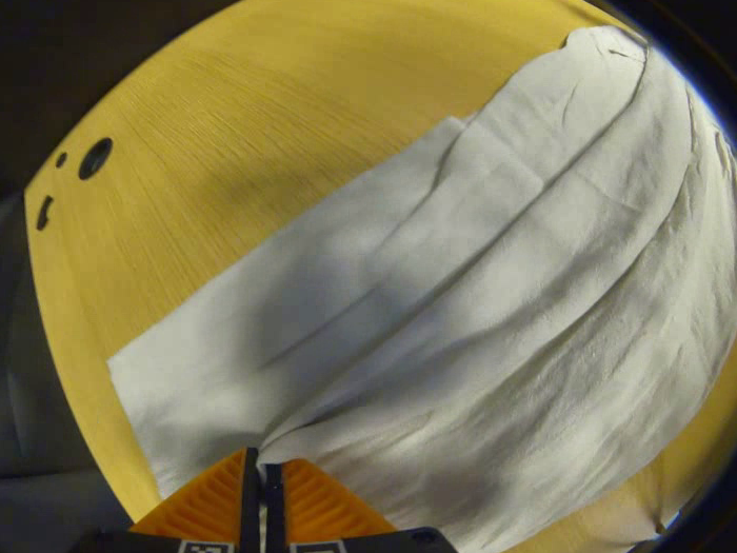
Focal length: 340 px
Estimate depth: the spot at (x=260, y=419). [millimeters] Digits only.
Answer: 135
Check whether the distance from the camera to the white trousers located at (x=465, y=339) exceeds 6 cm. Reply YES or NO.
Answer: YES.
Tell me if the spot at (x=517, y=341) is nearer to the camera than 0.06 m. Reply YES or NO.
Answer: NO.
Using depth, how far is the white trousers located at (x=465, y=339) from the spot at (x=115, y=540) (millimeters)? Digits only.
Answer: 137
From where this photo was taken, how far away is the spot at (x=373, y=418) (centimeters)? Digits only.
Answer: 12.0
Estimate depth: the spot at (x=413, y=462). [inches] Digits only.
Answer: 4.7
